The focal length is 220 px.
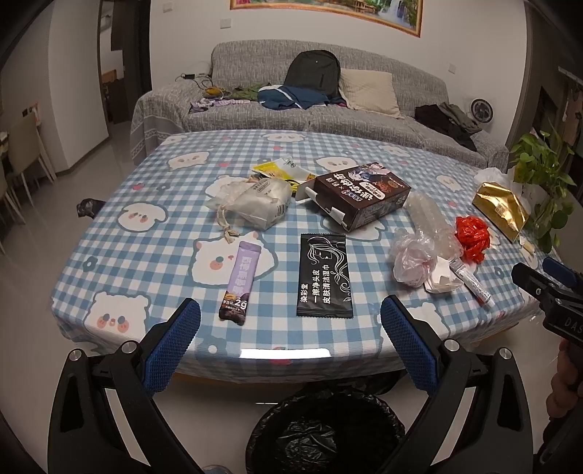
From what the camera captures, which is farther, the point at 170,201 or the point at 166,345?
the point at 170,201

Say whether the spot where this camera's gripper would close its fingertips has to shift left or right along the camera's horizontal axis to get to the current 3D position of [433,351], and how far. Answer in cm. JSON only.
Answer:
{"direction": "right", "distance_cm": 5.3}

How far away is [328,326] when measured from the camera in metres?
0.211

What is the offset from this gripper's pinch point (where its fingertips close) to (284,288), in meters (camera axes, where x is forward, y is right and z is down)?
(0.110, -0.005, 0.018)

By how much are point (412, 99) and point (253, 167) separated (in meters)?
1.661

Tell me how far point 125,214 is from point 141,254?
11.6cm

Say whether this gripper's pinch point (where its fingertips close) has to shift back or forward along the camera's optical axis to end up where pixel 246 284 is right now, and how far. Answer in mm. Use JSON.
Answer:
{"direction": "forward", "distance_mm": 101}

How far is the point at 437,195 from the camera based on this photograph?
0.423 metres

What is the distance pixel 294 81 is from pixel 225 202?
1342mm

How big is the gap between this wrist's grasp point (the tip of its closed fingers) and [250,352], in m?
0.097

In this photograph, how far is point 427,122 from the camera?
1.230 metres

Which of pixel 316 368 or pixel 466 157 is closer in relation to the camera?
pixel 316 368

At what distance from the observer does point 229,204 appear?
288 mm

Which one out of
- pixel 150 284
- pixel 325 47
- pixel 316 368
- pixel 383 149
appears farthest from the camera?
pixel 325 47

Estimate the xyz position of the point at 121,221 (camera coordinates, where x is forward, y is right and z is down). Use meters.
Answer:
(0.295, -0.280, -0.031)

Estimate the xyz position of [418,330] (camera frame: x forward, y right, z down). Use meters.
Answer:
(0.075, 0.053, 0.037)

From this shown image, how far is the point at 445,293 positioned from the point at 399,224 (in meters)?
0.138

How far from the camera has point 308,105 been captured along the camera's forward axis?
3.556 feet

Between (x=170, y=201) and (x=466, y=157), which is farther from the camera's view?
(x=466, y=157)

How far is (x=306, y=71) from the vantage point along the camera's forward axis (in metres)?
1.178

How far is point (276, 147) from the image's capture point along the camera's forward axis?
50.7 centimetres

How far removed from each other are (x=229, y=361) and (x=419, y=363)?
0.174 metres

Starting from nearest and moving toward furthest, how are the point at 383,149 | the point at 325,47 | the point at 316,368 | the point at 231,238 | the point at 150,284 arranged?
the point at 316,368 → the point at 150,284 → the point at 231,238 → the point at 383,149 → the point at 325,47

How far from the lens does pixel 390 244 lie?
0.301 metres

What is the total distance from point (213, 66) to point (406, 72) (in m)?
1.458

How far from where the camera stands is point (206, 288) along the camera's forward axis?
23.1 cm

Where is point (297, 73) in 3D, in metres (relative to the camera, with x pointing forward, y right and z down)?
(1.190, 0.053, -1.105)
